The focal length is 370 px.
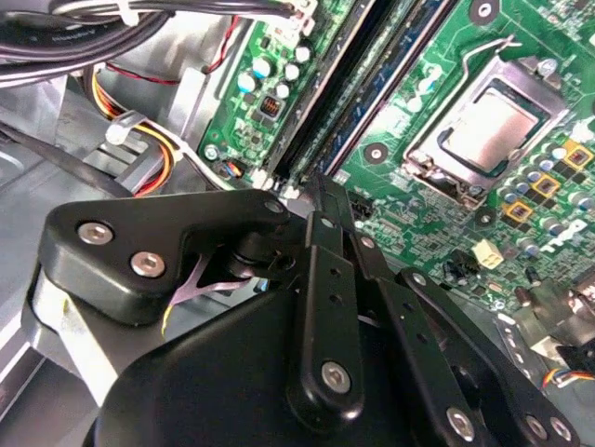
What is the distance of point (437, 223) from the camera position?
21.0 cm

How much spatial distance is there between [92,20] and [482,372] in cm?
15.3

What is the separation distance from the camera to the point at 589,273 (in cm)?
22.0

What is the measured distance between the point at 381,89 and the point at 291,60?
4.2 centimetres

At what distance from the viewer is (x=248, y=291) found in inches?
10.46

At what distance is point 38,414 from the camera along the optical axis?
0.164 m

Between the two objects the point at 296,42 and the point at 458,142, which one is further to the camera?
the point at 458,142

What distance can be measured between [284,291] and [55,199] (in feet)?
0.306

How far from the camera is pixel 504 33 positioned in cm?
15.4

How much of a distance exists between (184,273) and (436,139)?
0.136 m

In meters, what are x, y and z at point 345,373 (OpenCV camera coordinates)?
(0.009, 0.028, 0.067)

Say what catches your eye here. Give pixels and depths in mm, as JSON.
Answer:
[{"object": "silver square chip", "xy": [488, 130], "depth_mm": 172}]

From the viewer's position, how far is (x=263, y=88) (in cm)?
17.2

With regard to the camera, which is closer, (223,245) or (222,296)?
(223,245)

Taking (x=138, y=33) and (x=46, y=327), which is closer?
(x=46, y=327)

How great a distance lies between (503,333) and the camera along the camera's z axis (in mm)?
244

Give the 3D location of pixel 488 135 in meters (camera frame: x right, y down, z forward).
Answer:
(0.091, -0.040, 0.173)

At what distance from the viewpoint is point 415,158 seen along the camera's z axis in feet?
0.613
